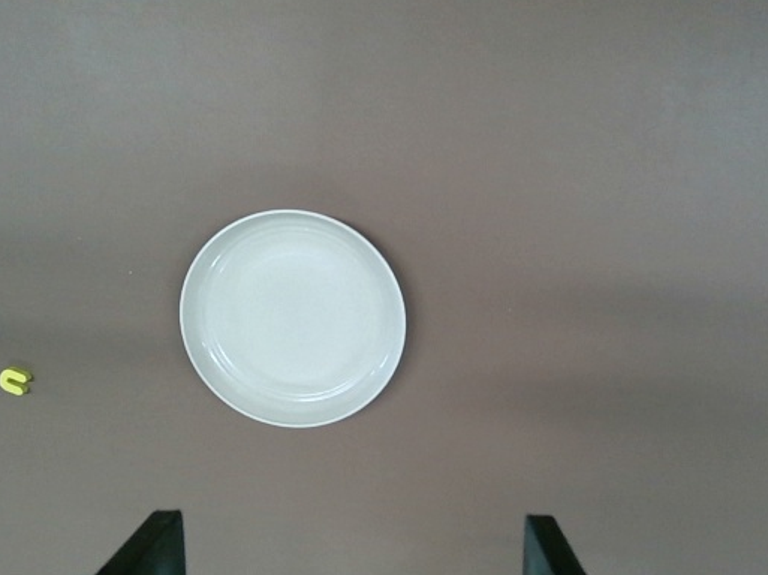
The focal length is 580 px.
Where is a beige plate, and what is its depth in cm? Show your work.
Pixel: (292, 318)
Edge pixels: (180, 318), (406, 318)
Apparent size = 406 - 180 = 226 px
True size: about 20.0 cm
Depth = focal length * true size / apparent size = 580 * 20.0 / 226 = 51.3 cm
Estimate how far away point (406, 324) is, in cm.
53.1
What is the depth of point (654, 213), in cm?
49.8
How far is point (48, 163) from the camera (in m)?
0.500
